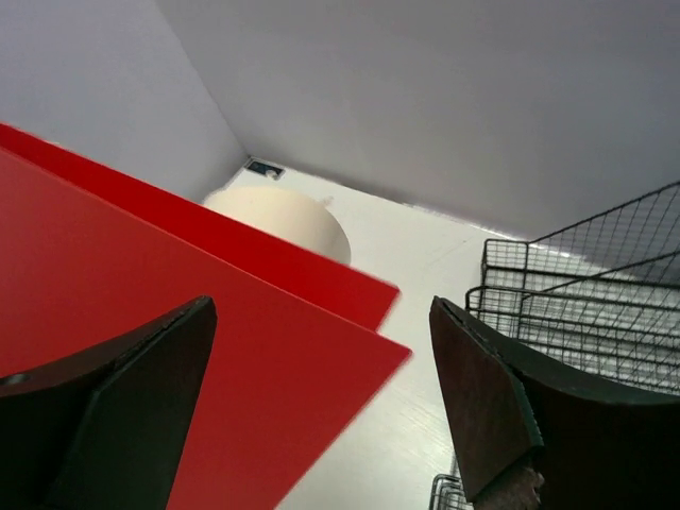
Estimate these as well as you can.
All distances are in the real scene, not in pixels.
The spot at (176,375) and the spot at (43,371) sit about 3.7cm from each other.
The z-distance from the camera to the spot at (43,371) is 8.2cm.
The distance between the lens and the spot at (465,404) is 11.1cm.
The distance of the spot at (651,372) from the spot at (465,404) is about 55.0cm.
